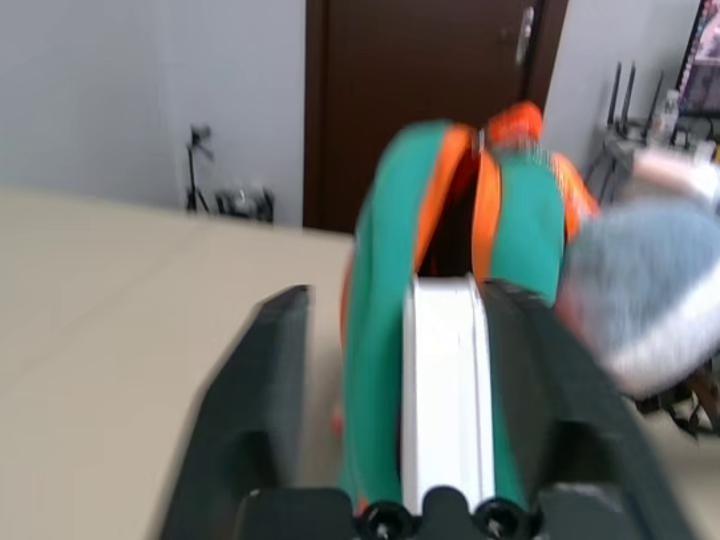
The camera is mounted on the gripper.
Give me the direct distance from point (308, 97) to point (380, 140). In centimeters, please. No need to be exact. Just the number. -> 34
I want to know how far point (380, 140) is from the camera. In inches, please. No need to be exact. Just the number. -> 86
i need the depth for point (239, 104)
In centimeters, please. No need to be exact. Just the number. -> 221
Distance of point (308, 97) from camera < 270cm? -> yes
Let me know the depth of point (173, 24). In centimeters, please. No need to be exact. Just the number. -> 210
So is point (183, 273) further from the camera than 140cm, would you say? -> no
